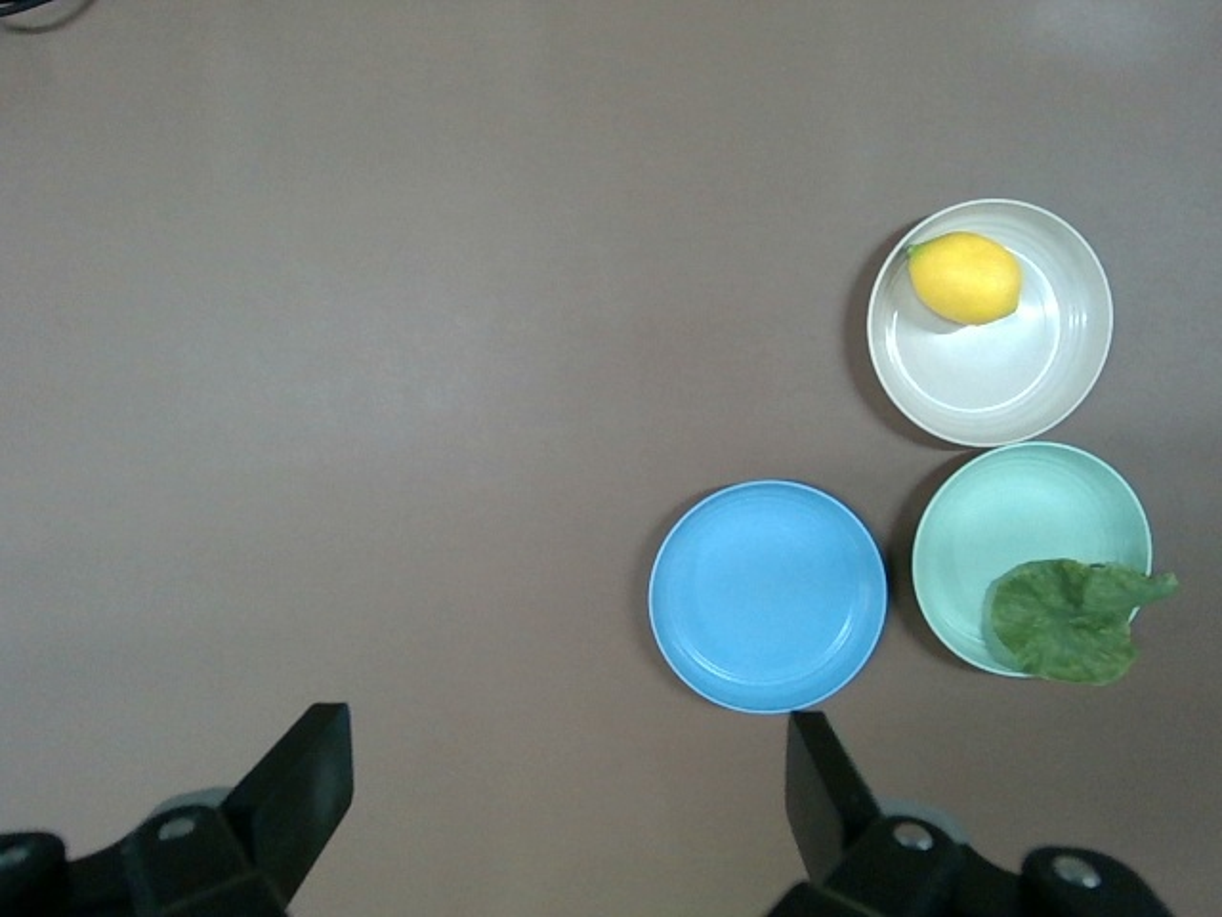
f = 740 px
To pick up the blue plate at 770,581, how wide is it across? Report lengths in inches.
7.8 inches

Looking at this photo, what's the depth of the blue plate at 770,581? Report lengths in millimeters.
632 millimeters

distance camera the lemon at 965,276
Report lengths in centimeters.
54.5 centimeters

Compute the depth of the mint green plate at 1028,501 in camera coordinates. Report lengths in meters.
0.621 meters

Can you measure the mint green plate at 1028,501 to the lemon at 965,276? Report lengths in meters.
0.207 meters

